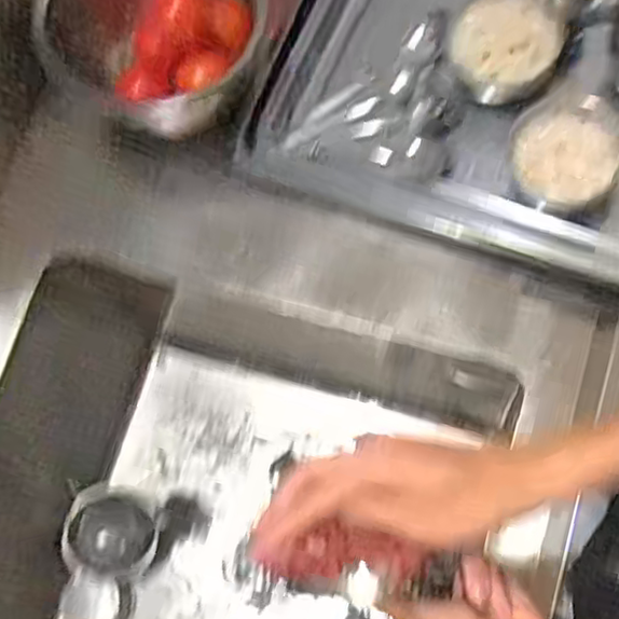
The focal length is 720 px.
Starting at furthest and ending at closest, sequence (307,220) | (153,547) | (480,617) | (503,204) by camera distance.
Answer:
1. (153,547)
2. (307,220)
3. (503,204)
4. (480,617)

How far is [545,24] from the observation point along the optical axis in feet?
2.40

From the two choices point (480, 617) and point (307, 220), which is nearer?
point (480, 617)

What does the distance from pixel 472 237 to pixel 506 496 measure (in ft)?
1.32

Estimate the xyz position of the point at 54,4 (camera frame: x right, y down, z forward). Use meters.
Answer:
(-0.242, -0.289, 0.841)

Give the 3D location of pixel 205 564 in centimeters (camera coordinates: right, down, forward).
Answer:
(-13.5, 33.3, 92.2)

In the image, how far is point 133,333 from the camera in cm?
106.1

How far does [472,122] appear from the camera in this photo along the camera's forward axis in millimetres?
747

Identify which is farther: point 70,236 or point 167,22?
point 70,236

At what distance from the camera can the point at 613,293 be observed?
0.68 metres

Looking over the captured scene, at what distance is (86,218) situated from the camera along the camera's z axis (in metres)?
0.98

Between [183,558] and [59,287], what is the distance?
38.7 cm

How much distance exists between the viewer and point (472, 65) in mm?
744

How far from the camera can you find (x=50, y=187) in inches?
37.86

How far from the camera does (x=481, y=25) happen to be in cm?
74.4

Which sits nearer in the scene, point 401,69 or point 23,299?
point 401,69

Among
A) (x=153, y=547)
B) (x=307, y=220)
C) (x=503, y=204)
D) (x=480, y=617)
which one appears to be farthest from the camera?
(x=153, y=547)

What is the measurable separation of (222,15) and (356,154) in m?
0.19

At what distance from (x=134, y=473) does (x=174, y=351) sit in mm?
175

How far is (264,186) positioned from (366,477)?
0.49 meters

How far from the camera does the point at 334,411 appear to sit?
3.235 feet

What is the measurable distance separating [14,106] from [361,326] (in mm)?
465

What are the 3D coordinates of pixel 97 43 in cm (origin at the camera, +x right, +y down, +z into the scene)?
(-20.7, -26.0, 85.2)
